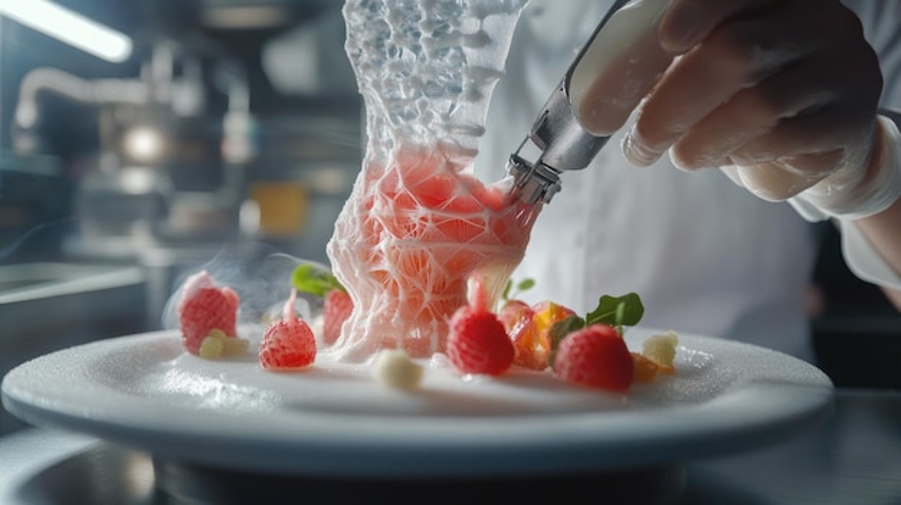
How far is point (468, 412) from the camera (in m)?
0.283
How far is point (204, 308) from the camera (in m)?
0.418
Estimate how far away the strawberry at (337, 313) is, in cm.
44.6
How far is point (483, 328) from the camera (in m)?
0.342
